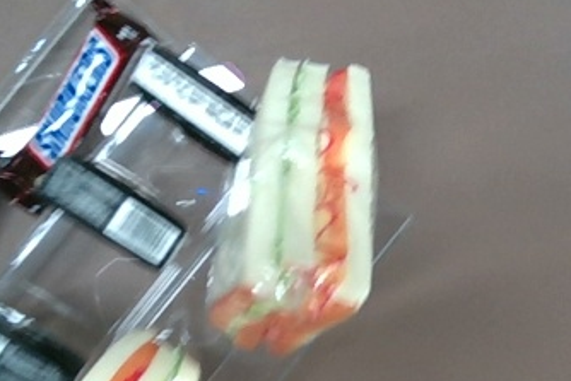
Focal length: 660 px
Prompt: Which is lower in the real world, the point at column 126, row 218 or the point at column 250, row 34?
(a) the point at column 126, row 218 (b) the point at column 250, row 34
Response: (b) the point at column 250, row 34

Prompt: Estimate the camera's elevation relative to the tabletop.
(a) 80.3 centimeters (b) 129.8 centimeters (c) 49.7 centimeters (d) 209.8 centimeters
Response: (c) 49.7 centimeters

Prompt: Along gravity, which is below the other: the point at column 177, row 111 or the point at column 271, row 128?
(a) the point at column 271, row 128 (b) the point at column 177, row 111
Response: (b) the point at column 177, row 111

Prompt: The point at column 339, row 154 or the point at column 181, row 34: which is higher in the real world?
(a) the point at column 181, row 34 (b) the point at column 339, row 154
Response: (b) the point at column 339, row 154

